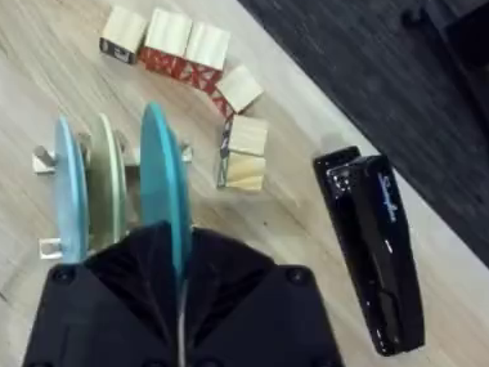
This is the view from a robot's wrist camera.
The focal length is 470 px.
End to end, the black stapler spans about 174 mm.
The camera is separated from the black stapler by 374 mm.
